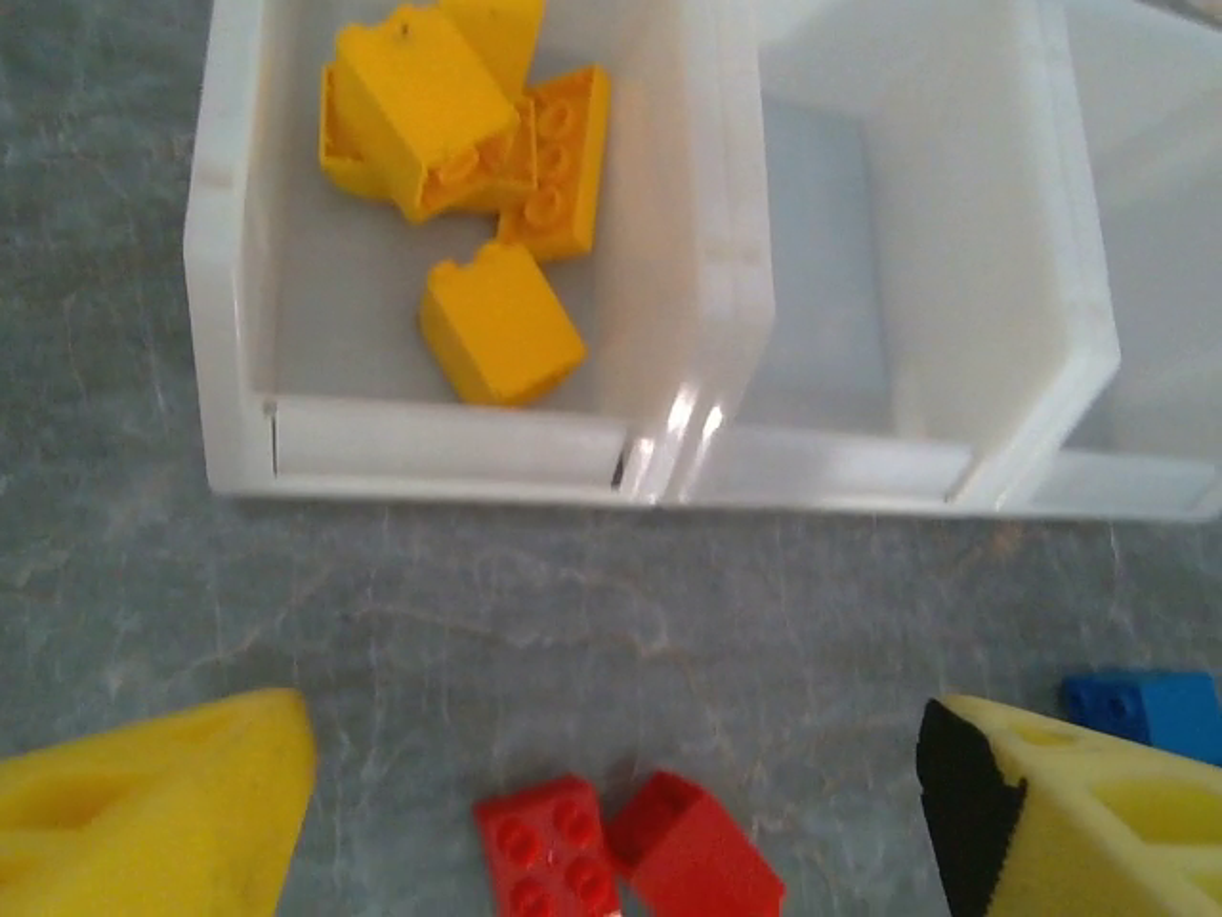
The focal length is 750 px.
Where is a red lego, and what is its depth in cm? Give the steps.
Pixel: (545, 849)
Edges: (491, 871), (604, 843)
Size in the image = √((604 − 491)² + (871 − 843)²) = 116 px
Actual size ≈ 3.1 cm
Depth = focal length × actual size / size in the image = 750 × 3.1 / 116 = 20.0 cm
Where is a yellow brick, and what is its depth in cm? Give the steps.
Pixel: (503, 339)
Edges: (439, 360), (553, 293)
Size in the image = √((553 − 439)² + (360 − 293)²) = 132 px
Actual size ≈ 3.9 cm
Depth = focal length × actual size / size in the image = 750 × 3.9 / 132 = 22.2 cm
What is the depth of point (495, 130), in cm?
19.7
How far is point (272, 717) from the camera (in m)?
0.086
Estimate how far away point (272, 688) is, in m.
0.204
